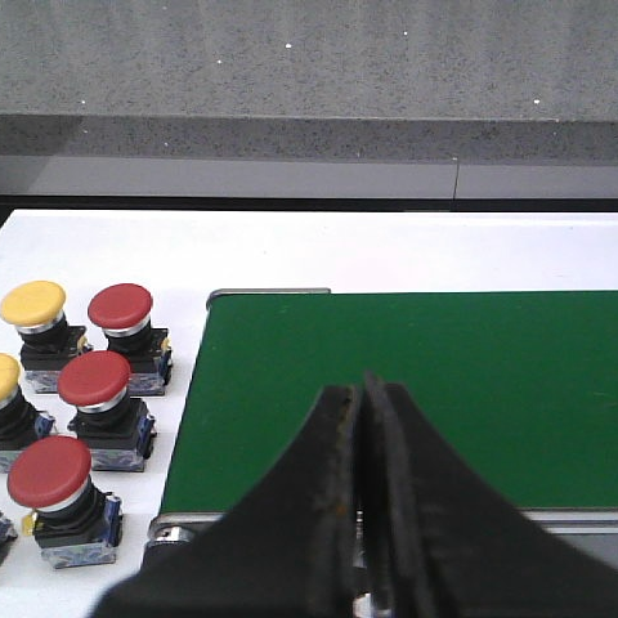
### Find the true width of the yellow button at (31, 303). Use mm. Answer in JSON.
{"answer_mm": 37}

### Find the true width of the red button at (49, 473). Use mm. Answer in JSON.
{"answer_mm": 37}

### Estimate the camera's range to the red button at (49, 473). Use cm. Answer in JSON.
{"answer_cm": 30.5}

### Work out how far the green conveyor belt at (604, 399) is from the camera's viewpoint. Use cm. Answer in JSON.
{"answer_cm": 34.2}

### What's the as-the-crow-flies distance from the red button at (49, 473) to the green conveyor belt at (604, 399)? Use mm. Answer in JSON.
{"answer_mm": 284}

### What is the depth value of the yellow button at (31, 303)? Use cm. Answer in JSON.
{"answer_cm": 39.0}

